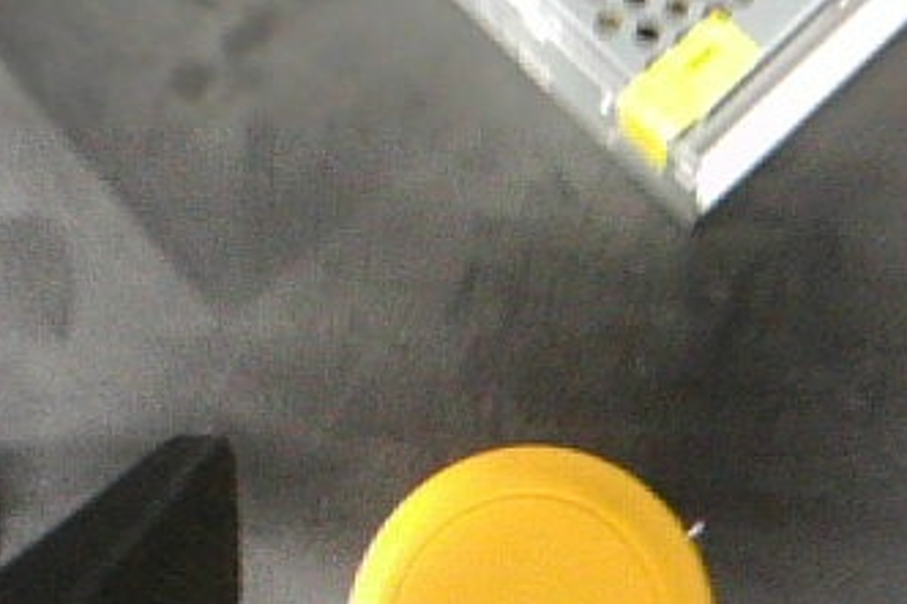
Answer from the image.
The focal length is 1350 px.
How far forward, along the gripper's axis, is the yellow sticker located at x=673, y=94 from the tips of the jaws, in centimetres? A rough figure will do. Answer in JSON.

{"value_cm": 9}

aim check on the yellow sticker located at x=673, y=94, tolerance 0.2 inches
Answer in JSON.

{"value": false}

